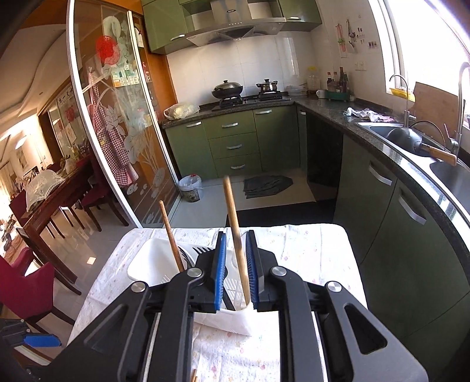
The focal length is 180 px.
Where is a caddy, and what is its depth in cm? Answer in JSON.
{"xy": [150, 266], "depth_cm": 19.4}
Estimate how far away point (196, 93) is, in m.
1.908
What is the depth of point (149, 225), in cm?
133.6
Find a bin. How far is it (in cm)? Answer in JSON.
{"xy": [191, 188], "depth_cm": 176.2}
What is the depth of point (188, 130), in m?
1.637
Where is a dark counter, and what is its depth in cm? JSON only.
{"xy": [361, 131], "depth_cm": 57.8}
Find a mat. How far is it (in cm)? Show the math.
Pixel: (267, 185)
Opposite edges: (243, 188), (293, 181)
Span in pixels = sqrt((293 - 243)^2 + (188 - 181)^2) = 50 px
True span ≈ 51.4 cm
Depth = focal length * true span / span in pixels = 180 * 51.4 / 50 = 185.0 cm
